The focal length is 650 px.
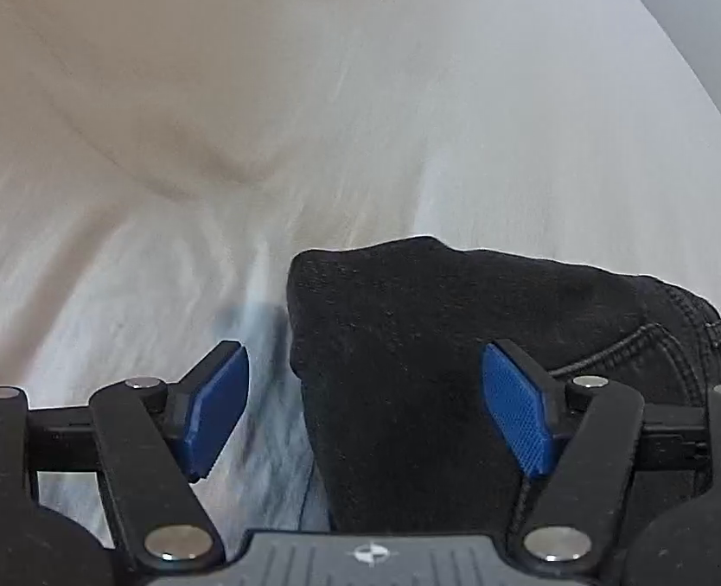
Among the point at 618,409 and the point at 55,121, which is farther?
the point at 55,121

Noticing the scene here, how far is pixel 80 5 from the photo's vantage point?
181 mm

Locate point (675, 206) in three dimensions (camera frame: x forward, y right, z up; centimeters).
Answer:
(56.1, 30.2, 7.6)

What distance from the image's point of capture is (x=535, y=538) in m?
0.066

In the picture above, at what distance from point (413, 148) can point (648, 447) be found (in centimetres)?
21.2

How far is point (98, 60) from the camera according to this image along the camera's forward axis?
0.181 meters

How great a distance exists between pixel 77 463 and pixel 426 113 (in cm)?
24.9

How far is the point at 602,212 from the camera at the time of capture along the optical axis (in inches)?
16.43

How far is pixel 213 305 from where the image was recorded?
0.185 metres

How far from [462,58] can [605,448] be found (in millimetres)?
311

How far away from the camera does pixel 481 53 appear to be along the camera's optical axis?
0.371 metres

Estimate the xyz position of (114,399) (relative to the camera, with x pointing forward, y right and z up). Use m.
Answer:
(0.098, -0.040, -0.018)

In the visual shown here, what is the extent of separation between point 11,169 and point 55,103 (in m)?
0.027

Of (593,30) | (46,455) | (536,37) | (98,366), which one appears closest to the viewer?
(46,455)

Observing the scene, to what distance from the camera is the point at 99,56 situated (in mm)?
181

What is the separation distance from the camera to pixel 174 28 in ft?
0.679

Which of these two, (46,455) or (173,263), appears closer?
(46,455)

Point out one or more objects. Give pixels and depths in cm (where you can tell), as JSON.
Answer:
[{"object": "folded jeans", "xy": [411, 357]}, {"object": "bed sheet", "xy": [108, 107], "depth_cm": 17.9}]
